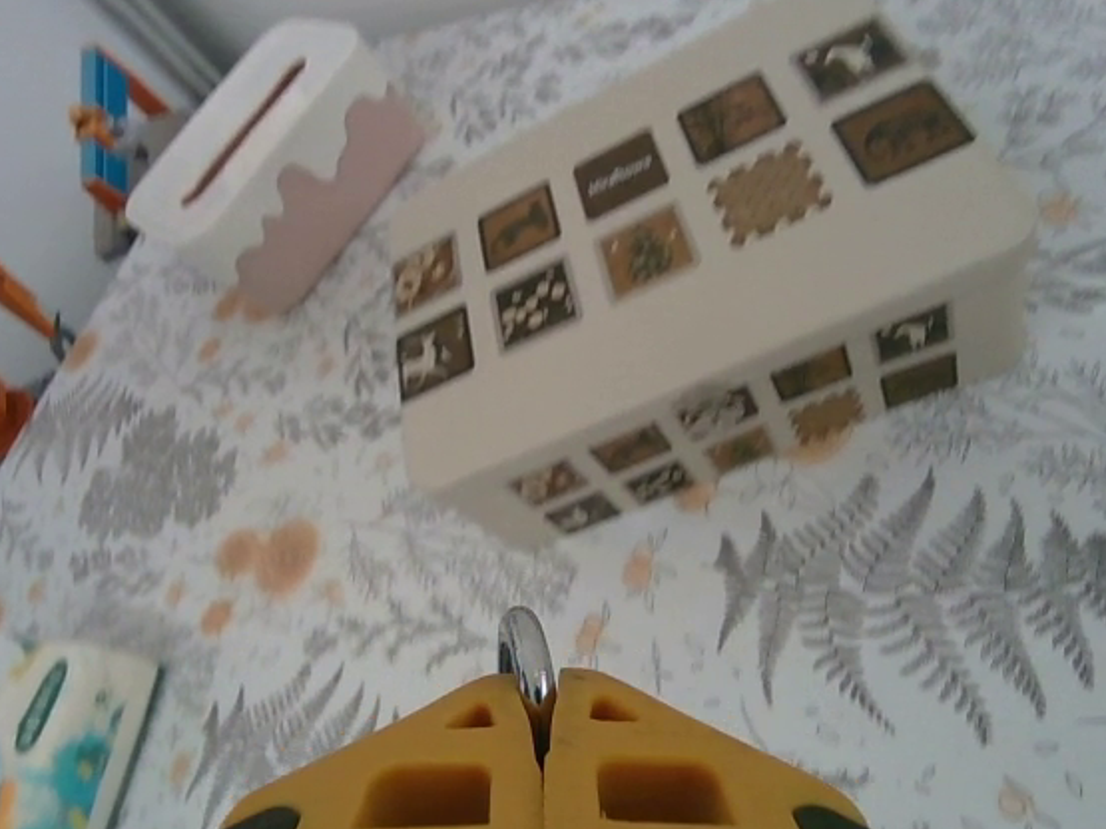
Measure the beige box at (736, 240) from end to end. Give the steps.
Real span ≈ 24.2 cm
Edges: (399, 367), (984, 147)
Apparent span = √((984 - 399)² + (367 - 147)²) = 625 px
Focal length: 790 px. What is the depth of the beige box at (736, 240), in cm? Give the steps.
Distance = focal length × real span / apparent span = 790 × 24.2 / 625 = 30.6 cm
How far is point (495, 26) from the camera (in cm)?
61.1
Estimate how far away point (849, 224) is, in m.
0.28
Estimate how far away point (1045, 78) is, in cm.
36.8
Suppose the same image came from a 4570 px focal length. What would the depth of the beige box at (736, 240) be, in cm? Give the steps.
Distance = focal length × real span / apparent span = 4570 × 24.2 / 625 = 177.0 cm
